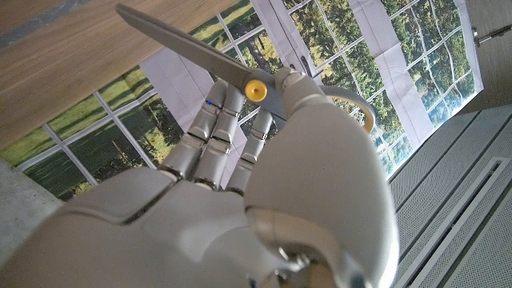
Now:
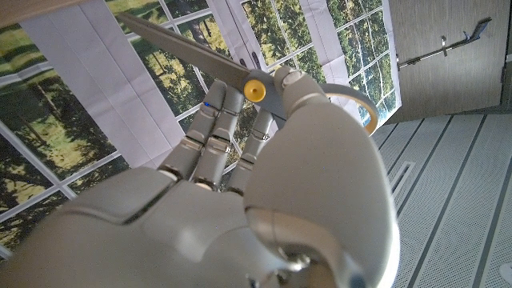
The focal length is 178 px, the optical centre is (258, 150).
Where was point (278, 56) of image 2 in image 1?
[326, 56]
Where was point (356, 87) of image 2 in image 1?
[417, 75]
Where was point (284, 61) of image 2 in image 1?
[333, 59]
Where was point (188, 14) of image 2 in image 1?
[245, 34]
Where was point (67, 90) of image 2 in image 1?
[165, 107]
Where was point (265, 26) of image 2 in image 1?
[312, 29]
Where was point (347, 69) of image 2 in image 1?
[405, 56]
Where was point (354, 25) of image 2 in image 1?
[411, 7]
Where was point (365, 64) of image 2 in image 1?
[428, 48]
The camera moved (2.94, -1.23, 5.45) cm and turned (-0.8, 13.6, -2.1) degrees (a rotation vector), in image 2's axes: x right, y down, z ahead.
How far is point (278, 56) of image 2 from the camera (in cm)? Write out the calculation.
In image 1: (326, 56)
Lens distortion: small, but non-square pixels can throw off triangulation
Depth by eye: about 61.2 cm
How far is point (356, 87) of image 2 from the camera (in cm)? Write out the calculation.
In image 1: (417, 75)
Lens distortion: small, but non-square pixels can throw off triangulation
Depth by eye: about 82.7 cm
